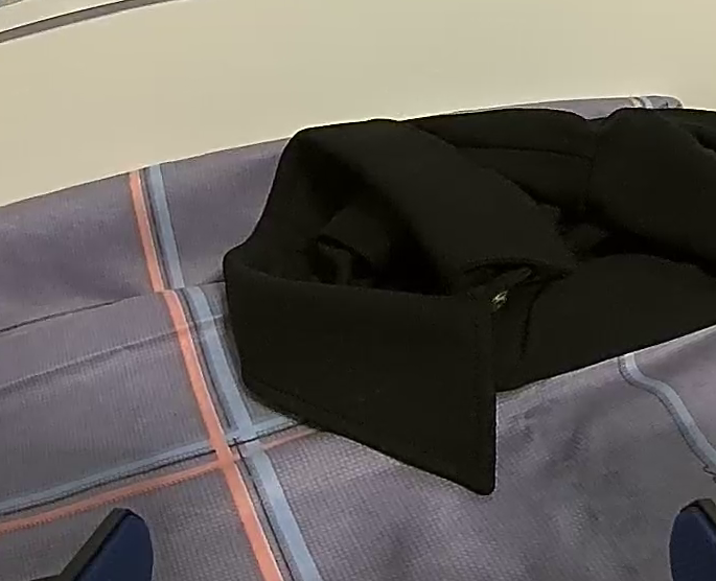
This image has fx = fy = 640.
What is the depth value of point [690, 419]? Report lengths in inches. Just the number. 9.8
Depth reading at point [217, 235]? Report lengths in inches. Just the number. 14.4
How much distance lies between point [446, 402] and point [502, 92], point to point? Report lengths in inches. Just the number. 9.9
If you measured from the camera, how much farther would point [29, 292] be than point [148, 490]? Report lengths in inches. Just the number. 4.0
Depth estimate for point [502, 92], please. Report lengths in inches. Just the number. 15.9
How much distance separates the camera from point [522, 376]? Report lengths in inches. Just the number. 10.5
